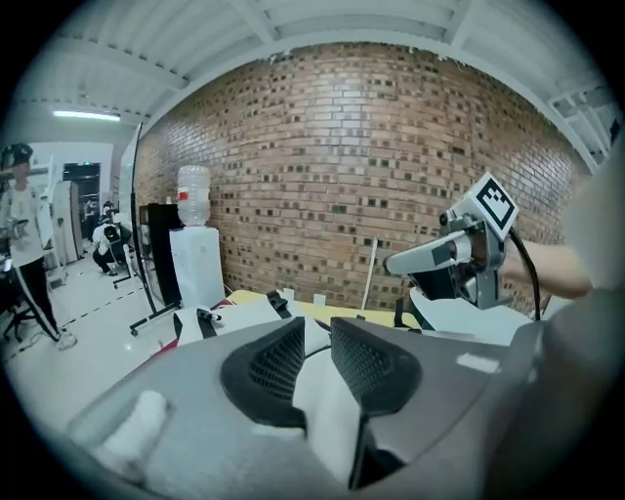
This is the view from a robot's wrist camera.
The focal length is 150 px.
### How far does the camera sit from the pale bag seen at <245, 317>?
10.2 inches

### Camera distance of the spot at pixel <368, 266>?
36.2 inches

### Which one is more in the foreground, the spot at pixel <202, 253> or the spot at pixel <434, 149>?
the spot at pixel <434, 149>

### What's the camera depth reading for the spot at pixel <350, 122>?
29.1 inches

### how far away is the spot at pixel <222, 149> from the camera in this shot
39.1 inches

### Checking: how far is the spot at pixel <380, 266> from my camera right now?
35.3 inches

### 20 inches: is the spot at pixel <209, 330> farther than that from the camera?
no

